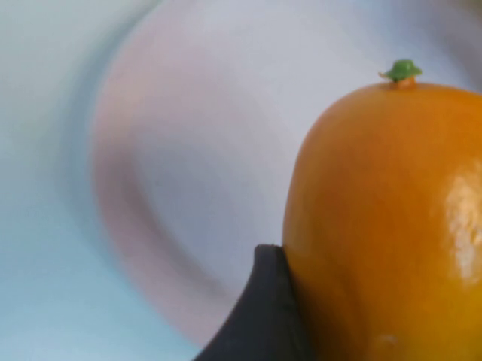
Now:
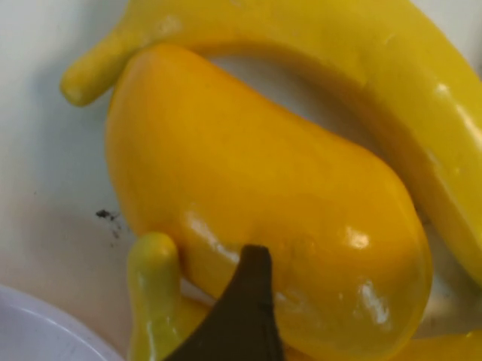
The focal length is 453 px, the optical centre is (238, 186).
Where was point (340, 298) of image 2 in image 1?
out of view
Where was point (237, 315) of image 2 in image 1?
on the gripper
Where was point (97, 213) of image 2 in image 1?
out of view
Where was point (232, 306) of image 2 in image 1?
on the gripper
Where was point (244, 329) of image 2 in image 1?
on the gripper
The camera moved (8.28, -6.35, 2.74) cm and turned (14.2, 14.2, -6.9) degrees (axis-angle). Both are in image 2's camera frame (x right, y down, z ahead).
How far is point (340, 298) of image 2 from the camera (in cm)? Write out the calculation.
Match in image 1: out of view, so can't triangulate
Estimated depth ≈ 12.1 cm
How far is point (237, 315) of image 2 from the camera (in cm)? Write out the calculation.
Match in image 1: it moves with the camera, so can't triangulate
Estimated depth ≈ 7.6 cm
